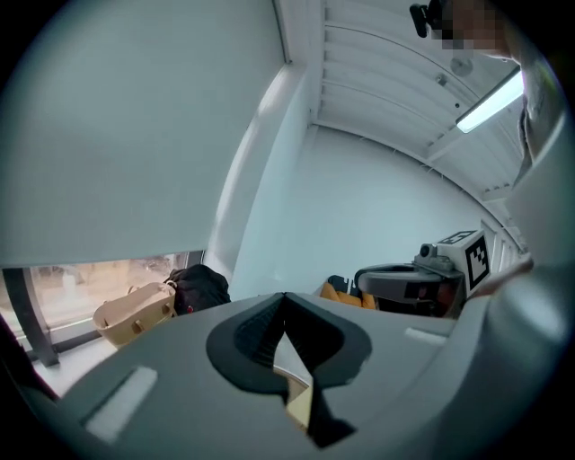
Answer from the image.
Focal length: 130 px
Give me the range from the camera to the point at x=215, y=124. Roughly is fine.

40 centimetres

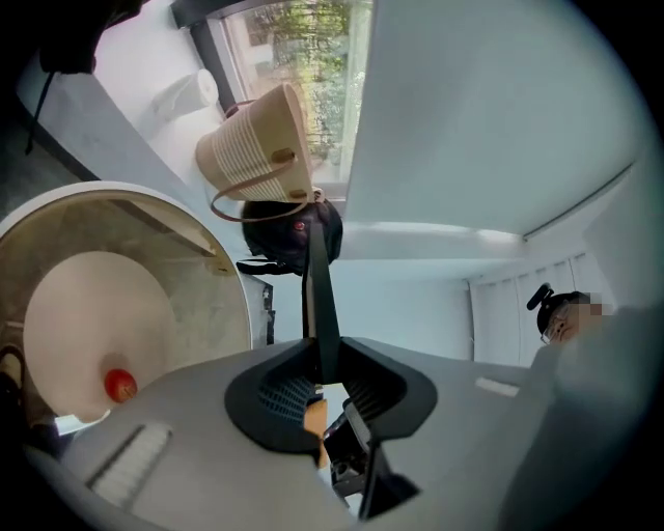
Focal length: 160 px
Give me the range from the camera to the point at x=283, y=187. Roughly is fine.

31 centimetres

